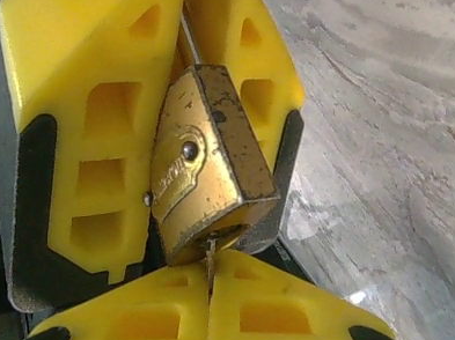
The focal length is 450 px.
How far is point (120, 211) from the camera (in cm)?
7.9
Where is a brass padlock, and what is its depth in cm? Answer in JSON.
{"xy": [208, 157], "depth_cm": 6.6}
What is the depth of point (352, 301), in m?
0.26
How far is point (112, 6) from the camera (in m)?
0.07
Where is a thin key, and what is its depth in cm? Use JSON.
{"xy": [208, 257], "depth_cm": 7.9}
